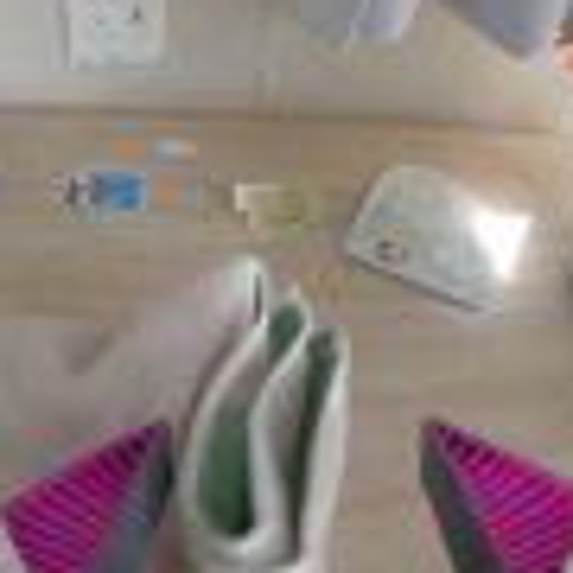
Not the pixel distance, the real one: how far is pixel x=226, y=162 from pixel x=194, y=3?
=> 14.2 cm
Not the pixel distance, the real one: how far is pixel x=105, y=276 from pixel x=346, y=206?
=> 19.7 cm
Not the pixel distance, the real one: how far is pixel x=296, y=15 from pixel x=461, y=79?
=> 28.5 cm
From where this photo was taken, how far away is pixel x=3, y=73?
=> 44.3 cm
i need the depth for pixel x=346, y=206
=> 44.0 cm
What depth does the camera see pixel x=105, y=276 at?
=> 35.5 cm
